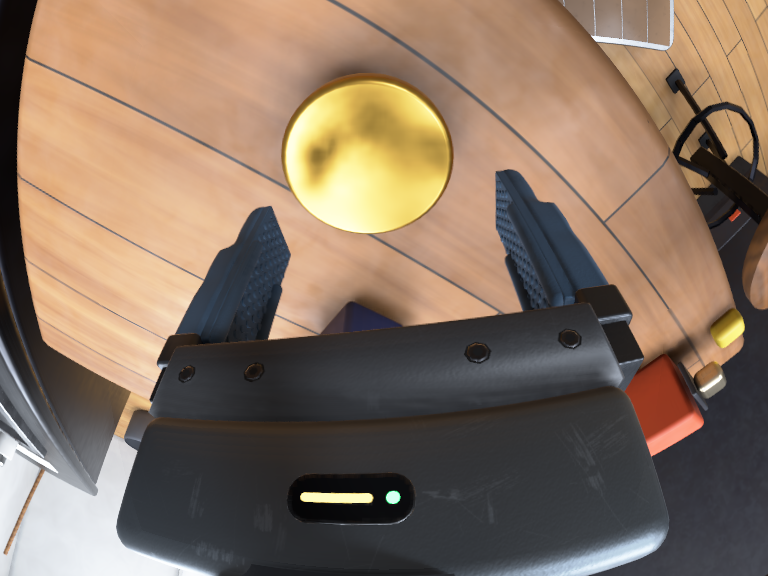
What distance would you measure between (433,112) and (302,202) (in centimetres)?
8.6

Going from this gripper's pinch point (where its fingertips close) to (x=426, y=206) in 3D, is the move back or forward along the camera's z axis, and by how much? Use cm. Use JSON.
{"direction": "forward", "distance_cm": 4.4}

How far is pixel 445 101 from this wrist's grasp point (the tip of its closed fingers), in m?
0.10

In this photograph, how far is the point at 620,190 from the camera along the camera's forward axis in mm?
223

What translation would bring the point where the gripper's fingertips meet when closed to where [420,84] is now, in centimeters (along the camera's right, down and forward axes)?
(2.1, -8.7, 3.5)

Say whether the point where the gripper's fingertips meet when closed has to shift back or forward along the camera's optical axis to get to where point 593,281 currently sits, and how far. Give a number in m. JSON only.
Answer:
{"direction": "back", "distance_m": 0.069}

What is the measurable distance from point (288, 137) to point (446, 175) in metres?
0.09

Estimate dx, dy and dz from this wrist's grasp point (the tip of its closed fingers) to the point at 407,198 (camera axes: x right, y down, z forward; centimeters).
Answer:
(1.2, -1.7, 4.1)

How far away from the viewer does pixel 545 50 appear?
0.16 meters

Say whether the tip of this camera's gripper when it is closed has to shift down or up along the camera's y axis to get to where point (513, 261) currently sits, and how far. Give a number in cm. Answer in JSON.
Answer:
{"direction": "down", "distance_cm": 2.2}

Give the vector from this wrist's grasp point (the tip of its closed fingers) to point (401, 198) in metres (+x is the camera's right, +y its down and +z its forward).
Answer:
(0.009, -0.017, 0.041)

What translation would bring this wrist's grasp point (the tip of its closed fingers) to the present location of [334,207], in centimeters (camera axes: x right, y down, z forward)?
(-2.8, -1.3, 4.5)

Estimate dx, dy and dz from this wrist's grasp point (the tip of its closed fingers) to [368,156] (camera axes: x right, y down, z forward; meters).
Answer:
(-0.009, -0.035, 0.024)

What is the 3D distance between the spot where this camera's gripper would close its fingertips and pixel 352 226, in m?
0.06

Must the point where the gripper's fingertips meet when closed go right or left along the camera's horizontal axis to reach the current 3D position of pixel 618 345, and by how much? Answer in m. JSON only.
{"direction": "right", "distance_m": 0.051}

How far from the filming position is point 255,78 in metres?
0.18

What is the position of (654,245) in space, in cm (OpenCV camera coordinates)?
(24.1, -3.8, 25.5)

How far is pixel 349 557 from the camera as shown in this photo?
3.9cm

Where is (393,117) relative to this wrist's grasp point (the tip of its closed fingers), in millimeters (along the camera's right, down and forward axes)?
(4, -51, 10)

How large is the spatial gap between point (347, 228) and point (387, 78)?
8.8 cm
